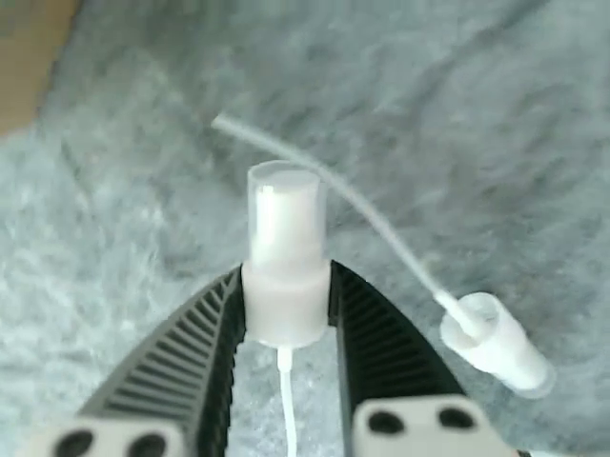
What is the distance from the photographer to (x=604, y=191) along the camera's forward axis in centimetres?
14.2

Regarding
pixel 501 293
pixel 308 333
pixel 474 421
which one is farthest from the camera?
pixel 501 293

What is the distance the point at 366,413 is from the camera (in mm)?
76

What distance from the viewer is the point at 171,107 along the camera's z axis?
13.7 centimetres

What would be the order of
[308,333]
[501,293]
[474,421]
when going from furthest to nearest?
[501,293], [308,333], [474,421]

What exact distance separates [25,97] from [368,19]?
101 mm

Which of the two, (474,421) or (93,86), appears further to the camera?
(93,86)

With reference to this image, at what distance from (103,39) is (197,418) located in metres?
0.114

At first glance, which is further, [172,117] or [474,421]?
[172,117]

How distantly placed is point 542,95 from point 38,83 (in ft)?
0.491

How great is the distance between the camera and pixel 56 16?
114 millimetres

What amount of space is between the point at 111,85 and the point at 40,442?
10.5 centimetres

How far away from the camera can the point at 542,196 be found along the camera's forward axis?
143 mm

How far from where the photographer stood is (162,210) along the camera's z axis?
15.0cm

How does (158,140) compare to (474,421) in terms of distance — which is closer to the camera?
(474,421)

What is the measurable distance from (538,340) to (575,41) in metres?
0.105

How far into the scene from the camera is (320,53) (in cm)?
13.0

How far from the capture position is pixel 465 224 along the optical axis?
14.7 centimetres

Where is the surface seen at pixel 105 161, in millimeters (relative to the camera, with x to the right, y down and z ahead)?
(-66, -23, 144)

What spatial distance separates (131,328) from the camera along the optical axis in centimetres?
16.7

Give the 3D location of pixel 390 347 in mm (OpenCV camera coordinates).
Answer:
(20, 26, 97)

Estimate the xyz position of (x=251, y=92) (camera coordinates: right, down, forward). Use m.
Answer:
(-0.017, -0.043, 0.135)

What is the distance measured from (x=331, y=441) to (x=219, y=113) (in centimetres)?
14.4
